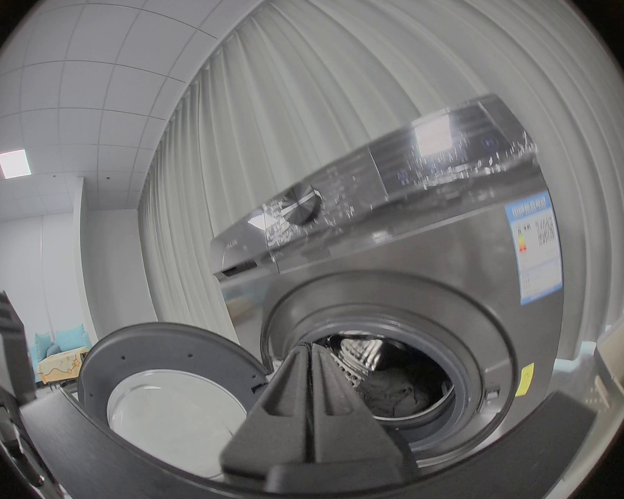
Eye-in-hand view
**Question:** What's the distance to the spot at (305, 275) from the camera position in meters?
**Answer:** 0.263

**Question:** What's the distance to the spot at (438, 181) from the camera position in meters?
**Answer:** 0.156

**Question:** What's the distance to the spot at (165, 337) from the camera position in meters?
**Answer:** 0.237

**Question:** What's the distance to the spot at (154, 279) from the camera position in meters?
**Answer:** 2.174

